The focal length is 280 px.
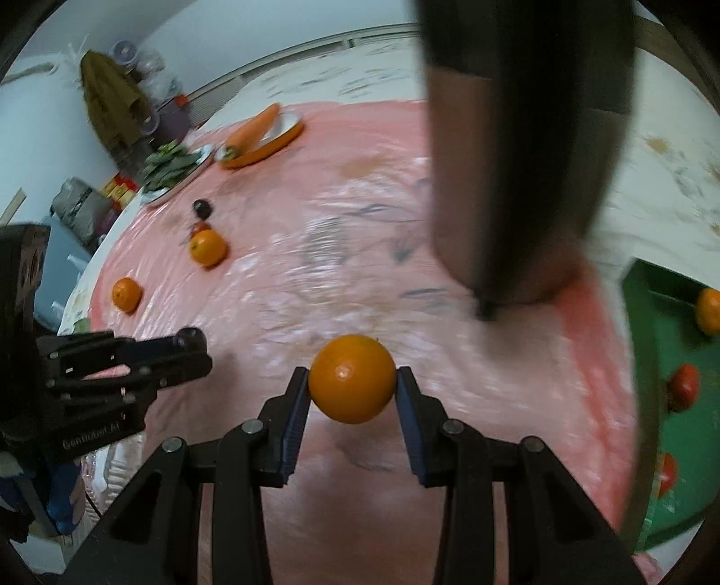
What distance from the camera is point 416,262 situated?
217 millimetres

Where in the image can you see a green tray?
(666, 360)

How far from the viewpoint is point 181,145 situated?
1.304 ft

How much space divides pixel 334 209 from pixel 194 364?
0.18 m

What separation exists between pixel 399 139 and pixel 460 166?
210mm

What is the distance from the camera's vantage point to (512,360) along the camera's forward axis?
0.507ft

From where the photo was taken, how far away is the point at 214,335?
0.21m

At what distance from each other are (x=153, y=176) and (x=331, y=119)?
0.34m

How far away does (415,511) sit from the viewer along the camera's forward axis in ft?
0.36

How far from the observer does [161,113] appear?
50.63 inches

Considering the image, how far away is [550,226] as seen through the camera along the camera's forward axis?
115mm

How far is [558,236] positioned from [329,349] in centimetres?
13.7

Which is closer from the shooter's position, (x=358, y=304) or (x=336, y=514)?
(x=336, y=514)

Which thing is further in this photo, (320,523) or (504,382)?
(504,382)

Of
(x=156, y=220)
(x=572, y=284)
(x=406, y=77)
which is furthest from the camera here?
(x=406, y=77)

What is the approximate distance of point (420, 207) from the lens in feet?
0.81

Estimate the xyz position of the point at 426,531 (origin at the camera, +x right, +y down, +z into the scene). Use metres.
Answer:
(0.038, 0.119, 0.103)

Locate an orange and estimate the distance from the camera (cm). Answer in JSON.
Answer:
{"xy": [352, 379], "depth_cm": 9.9}

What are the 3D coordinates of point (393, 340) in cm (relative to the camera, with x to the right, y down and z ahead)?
(2.6, 2.5, 17.8)
